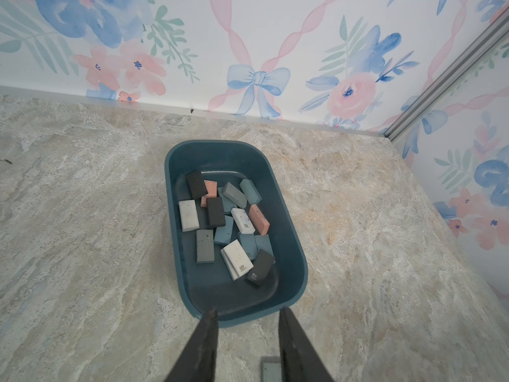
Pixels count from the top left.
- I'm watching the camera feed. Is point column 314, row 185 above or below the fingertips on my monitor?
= above
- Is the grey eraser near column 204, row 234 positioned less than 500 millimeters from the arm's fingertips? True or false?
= true
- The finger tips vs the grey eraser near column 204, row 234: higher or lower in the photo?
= lower
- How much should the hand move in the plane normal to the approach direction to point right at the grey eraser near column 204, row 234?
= left 67 millimeters; down 103 millimeters
